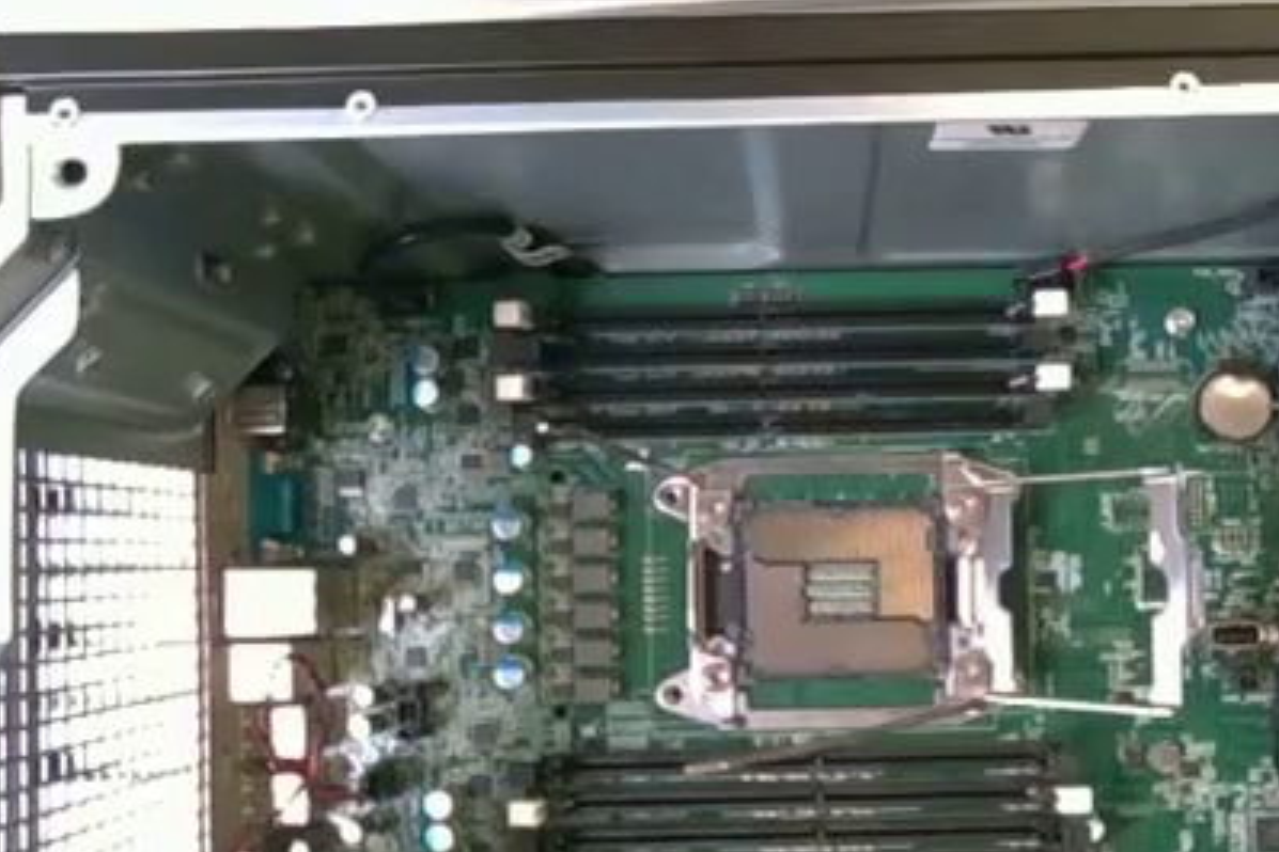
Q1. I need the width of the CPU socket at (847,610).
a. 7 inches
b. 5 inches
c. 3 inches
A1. c. 3 inches

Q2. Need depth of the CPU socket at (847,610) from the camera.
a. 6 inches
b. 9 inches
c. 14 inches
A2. c. 14 inches

